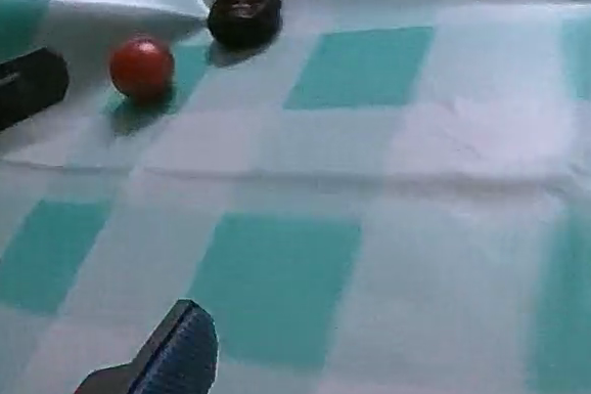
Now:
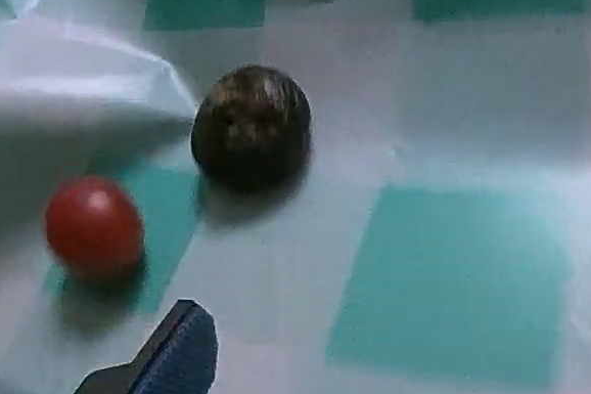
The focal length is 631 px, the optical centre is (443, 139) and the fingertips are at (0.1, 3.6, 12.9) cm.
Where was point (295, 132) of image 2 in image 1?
[273, 8]
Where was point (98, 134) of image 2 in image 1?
[144, 24]
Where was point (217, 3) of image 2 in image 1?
out of view
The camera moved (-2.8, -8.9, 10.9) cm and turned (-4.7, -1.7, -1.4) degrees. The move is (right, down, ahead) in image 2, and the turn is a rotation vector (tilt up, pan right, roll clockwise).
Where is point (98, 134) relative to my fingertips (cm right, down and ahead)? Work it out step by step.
Same point in image 1: (144, 24)
Lens distortion: too large to triangulate
Estimated depth ≈ 20.3 cm
Right of the camera ≈ -12.4 cm
Down from the camera ≈ -0.2 cm
Offset = (right, down, depth) - fingertips = (-12.4, -0.2, 20.3) - (0.1, 3.6, 12.9) = (-12.5, -3.8, 7.4) cm
Between the fingers? no
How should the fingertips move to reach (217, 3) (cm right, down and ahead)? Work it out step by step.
Same point in image 1: out of view, so can't triangulate
Estimated depth ≈ 22.2 cm
Right of the camera ≈ -8.5 cm
Down from the camera ≈ -5.1 cm
Offset = (right, down, depth) - fingertips = (-8.5, -5.1, 22.2) - (0.1, 3.6, 12.9) = (-8.6, -8.7, 9.3) cm
Between the fingers? no
